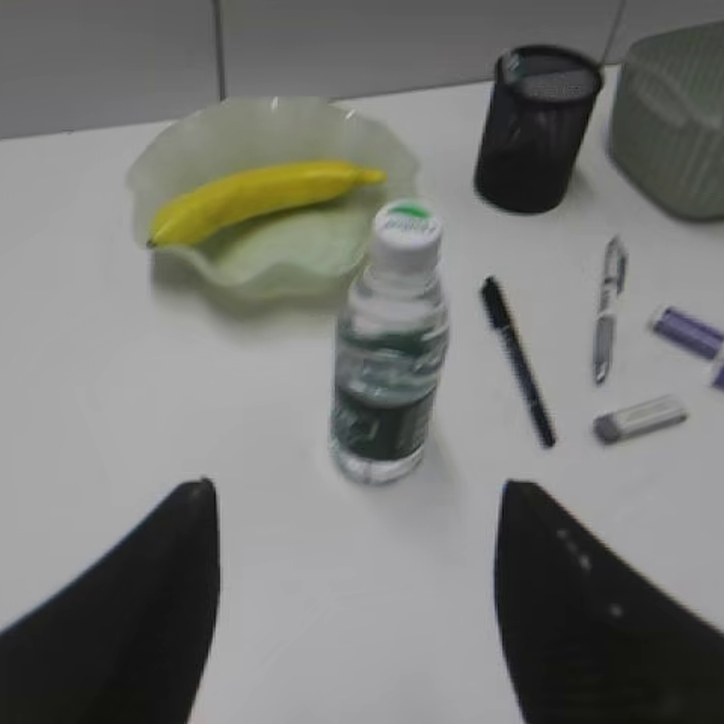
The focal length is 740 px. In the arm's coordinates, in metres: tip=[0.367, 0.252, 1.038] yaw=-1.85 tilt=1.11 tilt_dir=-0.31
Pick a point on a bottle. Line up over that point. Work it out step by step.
Bottle: at (388, 371)
Going straight down, the gripper lands: below the image
Error right in the image: about 0.031 m
Error up in the image: about 0.171 m
Image right, in the arm's axes = (cos(yaw), sin(yaw)) = (cos(-1.85), sin(-1.85)) = (-0.276, -0.961)
Image up, in the arm's axes = (-sin(yaw), cos(yaw)) = (0.961, -0.276)
Move = error right * image right + error up * image up = 0.031 * (-0.276, -0.961) + 0.171 * (0.961, -0.276) = (0.156, -0.077) m
Goal = tip + move = (0.367, 0.252) + (0.156, -0.077) = (0.523, 0.175) m
Length of the move = sqrt(0.156^2 + (-0.077)^2) = 0.174 m
Lined up before moving (within 0.02 m)? 0.174 >= 0.02, so no
